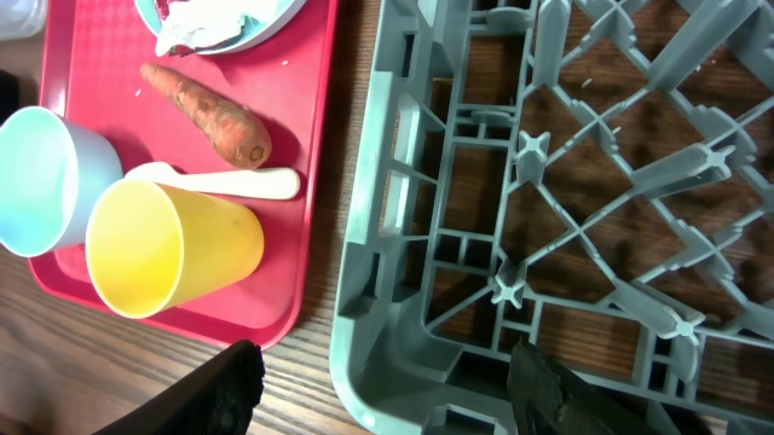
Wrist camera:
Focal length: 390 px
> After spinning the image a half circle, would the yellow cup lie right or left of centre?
right
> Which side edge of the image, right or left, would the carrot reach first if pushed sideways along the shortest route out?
left
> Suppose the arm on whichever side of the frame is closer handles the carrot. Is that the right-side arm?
no
